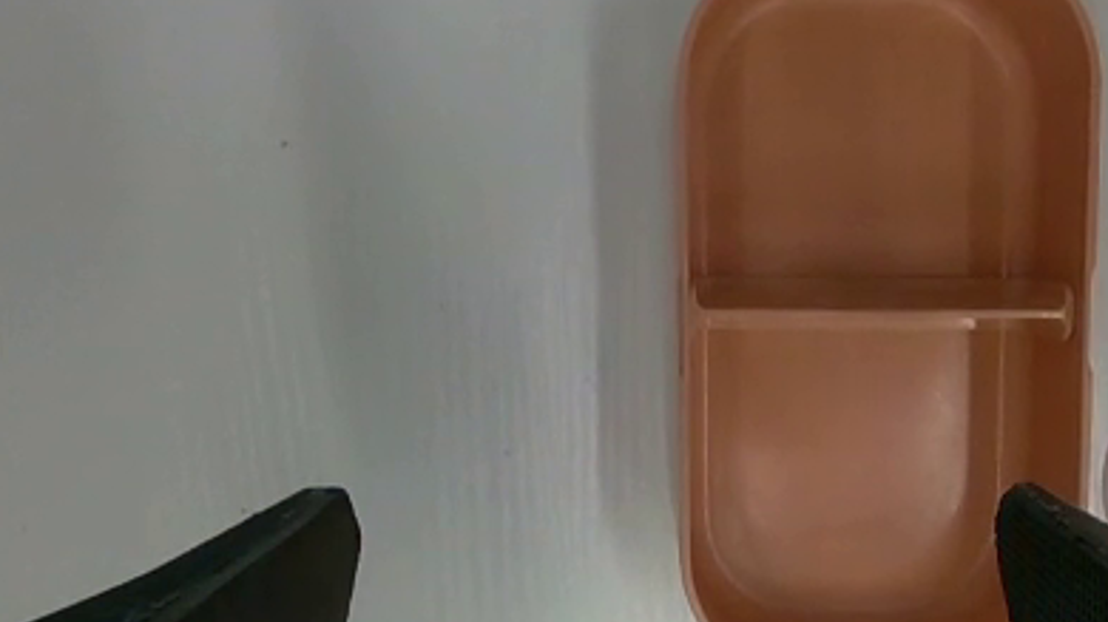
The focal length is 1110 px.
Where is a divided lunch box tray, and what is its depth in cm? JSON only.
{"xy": [887, 78], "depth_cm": 30.0}
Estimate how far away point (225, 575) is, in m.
0.11
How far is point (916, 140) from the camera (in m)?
0.30
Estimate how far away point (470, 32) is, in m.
0.30
